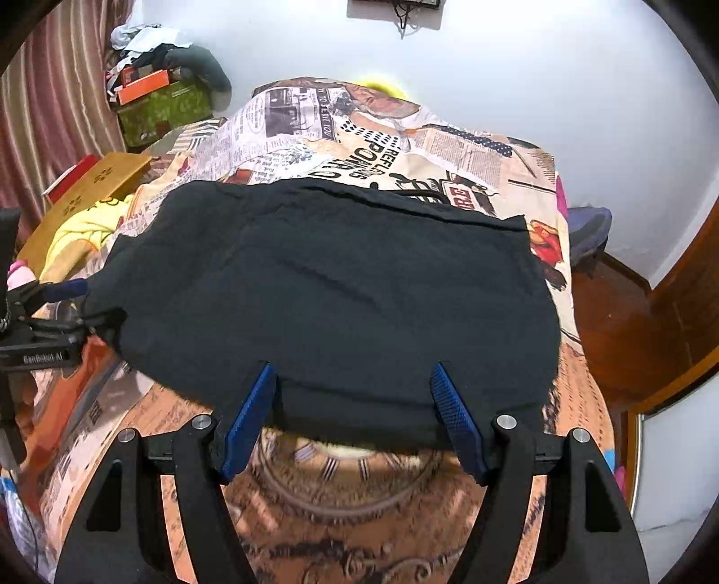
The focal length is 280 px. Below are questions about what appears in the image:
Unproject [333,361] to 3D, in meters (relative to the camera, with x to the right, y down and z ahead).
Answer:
(-0.009, 0.032, 0.134)

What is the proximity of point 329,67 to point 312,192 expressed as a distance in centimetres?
127.5

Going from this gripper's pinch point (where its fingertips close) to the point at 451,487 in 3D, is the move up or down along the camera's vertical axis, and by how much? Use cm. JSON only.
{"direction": "down", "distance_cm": 6.8}

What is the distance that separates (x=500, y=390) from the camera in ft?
0.404

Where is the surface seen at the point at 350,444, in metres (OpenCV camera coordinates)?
(0.000, 0.082, 0.139)

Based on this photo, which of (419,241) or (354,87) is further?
(354,87)

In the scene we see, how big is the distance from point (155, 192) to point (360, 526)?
590mm

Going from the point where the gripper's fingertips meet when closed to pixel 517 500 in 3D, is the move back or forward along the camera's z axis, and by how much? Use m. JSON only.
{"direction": "back", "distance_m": 0.088}

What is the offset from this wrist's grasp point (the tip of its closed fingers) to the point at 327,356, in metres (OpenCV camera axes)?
(-0.013, -0.007, 0.006)

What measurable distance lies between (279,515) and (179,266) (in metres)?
0.178

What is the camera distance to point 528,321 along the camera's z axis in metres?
0.149

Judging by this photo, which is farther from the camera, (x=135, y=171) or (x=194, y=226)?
(x=135, y=171)

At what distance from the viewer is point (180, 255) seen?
0.594ft

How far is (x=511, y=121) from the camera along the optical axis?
0.910 meters

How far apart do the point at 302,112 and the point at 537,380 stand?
0.562m

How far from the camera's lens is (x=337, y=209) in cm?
19.5

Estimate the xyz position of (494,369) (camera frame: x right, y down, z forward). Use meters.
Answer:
(0.077, 0.038, 0.131)

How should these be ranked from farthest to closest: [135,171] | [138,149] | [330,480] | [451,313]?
[138,149] > [135,171] > [451,313] > [330,480]

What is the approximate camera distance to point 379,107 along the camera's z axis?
0.508m

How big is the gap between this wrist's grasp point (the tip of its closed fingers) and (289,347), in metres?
0.036

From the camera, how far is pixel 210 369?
139mm

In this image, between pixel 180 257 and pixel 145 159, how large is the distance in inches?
26.83

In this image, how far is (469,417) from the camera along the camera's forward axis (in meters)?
0.075

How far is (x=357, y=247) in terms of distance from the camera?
0.582 ft

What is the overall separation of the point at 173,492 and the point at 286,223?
0.202 meters

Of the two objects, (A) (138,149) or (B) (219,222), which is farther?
(A) (138,149)

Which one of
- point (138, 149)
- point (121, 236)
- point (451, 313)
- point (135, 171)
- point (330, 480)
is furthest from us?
point (138, 149)
